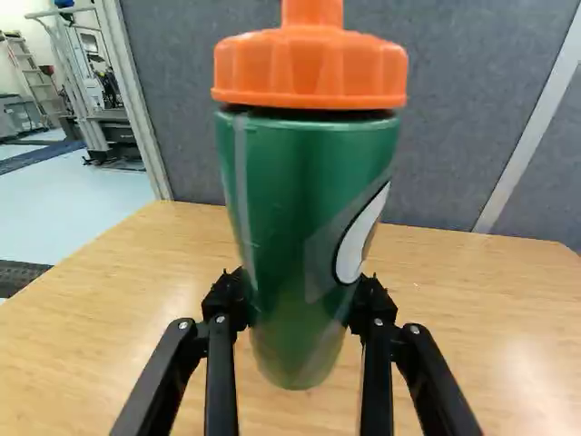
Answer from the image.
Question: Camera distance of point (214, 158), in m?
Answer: 0.55 m.

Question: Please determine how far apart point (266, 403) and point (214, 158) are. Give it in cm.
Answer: 51 cm.

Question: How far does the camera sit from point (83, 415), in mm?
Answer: 212 mm.

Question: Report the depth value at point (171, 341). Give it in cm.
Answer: 11 cm.

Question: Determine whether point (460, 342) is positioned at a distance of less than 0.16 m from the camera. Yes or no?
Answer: No.

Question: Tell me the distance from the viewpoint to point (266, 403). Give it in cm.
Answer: 23 cm.

